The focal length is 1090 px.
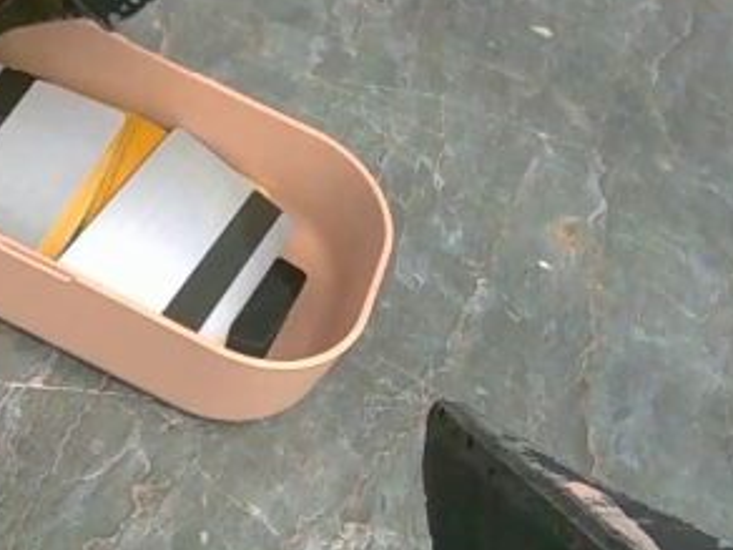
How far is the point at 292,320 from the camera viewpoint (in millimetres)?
361

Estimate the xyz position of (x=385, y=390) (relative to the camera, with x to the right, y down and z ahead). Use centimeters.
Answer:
(0.4, 3.9, 37.7)

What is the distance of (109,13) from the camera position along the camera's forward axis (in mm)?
230

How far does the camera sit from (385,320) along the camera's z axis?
39.5cm

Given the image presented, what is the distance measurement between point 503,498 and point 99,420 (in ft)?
0.73

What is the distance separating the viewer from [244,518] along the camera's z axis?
0.33 metres

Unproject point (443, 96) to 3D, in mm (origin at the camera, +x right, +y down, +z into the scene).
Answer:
(29, -76, 481)

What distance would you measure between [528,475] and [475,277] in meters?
0.31

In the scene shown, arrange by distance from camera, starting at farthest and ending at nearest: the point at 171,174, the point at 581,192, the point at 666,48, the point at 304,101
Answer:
the point at 666,48, the point at 581,192, the point at 304,101, the point at 171,174

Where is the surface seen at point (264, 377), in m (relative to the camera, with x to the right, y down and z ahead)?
(-0.030, 0.029, 0.313)

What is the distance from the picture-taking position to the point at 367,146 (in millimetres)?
443

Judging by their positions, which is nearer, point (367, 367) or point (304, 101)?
point (367, 367)

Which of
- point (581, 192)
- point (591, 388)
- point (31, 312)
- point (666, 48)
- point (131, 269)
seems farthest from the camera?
point (666, 48)

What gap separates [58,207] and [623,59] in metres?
0.31

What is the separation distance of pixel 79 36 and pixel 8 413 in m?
0.13

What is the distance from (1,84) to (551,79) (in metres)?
0.26

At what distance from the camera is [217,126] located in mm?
375

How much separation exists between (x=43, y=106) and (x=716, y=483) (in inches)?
10.63

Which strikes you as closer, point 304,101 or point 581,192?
point 304,101

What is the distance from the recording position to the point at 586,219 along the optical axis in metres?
0.47

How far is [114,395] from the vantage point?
1.082ft

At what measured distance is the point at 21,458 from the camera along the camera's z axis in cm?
30.5
